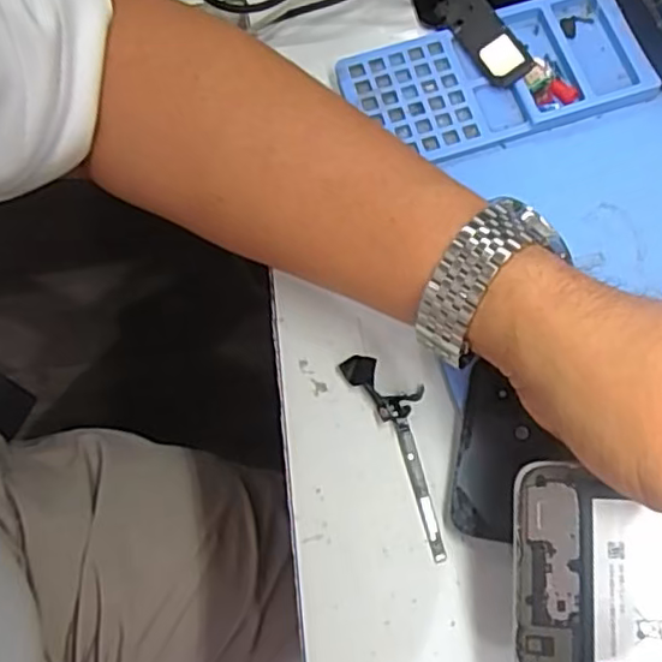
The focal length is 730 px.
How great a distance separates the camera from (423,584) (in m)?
0.30

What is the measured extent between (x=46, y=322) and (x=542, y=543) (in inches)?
43.32

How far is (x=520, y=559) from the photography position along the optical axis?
25.7cm

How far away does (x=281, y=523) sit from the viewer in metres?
0.50

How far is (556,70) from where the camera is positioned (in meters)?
0.35

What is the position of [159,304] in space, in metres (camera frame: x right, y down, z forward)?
(-0.260, -0.045, 1.184)

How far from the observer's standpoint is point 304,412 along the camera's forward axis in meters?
0.33

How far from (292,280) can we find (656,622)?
7.94 inches

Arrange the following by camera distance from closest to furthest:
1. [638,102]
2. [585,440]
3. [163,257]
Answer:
[585,440], [638,102], [163,257]

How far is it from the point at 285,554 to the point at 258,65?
31.6 centimetres

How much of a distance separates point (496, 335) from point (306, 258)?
8.7 cm

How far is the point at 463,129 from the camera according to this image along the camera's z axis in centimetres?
34.3

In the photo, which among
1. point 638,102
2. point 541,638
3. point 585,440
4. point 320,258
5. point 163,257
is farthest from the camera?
point 163,257

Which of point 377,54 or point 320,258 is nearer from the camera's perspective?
point 320,258

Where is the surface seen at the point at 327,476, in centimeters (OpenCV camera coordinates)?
(0.0, 6.0, 31.7)

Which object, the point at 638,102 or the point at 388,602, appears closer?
the point at 388,602

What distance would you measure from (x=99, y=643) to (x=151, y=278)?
782 mm

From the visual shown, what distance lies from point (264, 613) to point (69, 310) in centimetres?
84.6

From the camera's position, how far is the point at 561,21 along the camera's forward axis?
353 millimetres

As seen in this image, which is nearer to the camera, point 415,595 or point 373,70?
point 415,595

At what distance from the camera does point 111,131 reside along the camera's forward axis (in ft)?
1.02

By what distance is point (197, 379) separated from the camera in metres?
1.18

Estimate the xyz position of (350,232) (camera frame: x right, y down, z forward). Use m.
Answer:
(0.008, -0.037, 0.275)
